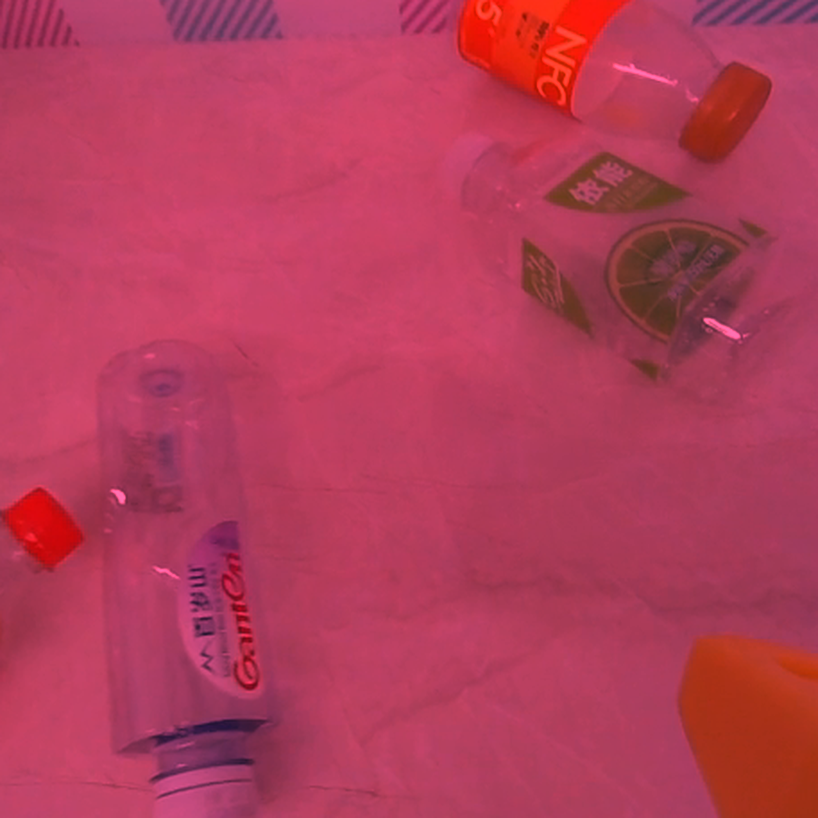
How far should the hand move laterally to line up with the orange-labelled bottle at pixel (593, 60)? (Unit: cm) 13.0 centimeters to the right
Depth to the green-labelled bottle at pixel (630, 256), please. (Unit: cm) Approximately 25.8 centimeters
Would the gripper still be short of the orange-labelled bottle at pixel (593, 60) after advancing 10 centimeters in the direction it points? Yes
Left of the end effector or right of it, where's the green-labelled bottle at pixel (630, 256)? Right
